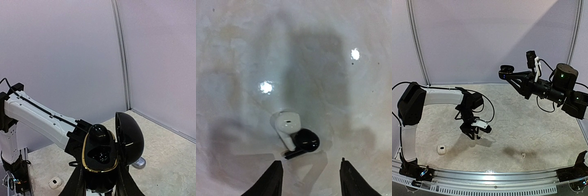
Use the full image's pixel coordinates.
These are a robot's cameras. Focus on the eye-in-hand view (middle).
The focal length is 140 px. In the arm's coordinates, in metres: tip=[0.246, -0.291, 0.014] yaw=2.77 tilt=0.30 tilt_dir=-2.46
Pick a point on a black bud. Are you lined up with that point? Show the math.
Black bud: pixel (306, 140)
Where the gripper would land: (308, 156)
Gap right in the image ≈ -0.003 m
Gap up in the image ≈ 0.021 m
Image right, in the arm's axes = (cos(yaw), sin(yaw)) = (cos(2.77), sin(2.77)) = (-0.932, 0.363)
Image up, in the arm's axes = (-sin(yaw), cos(yaw)) = (-0.363, -0.932)
Move = gap right × image right + gap up × image up = -0.003 × (-0.932, 0.363) + 0.021 × (-0.363, -0.932) = (-0.005, -0.021) m
Goal = tip + move = (0.246, -0.291) + (-0.005, -0.021) = (0.241, -0.312) m
Length of the move = √((-0.005)² + (-0.021)²) = 0.022 m
Lined up (within 0.02 m)? 0.022 ≥ 0.02, so no
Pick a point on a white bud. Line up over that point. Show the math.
White bud: pixel (286, 123)
Where the gripper would land: (308, 156)
Gap right in the image ≈ -0.015 m
Gap up in the image ≈ 0.034 m
Image right, in the arm's axes = (cos(yaw), sin(yaw)) = (cos(2.77), sin(2.77)) = (-0.932, 0.363)
Image up, in the arm's axes = (-sin(yaw), cos(yaw)) = (-0.363, -0.932)
Move = gap right × image right + gap up × image up = -0.015 × (-0.932, 0.363) + 0.034 × (-0.363, -0.932) = (0.002, -0.037) m
Goal = tip + move = (0.246, -0.291) + (0.002, -0.037) = (0.248, -0.328) m
Length of the move = √(0.002² + (-0.037)²) = 0.037 m
Lined up already (within 0.02 m)? 0.037 ≥ 0.02, so no
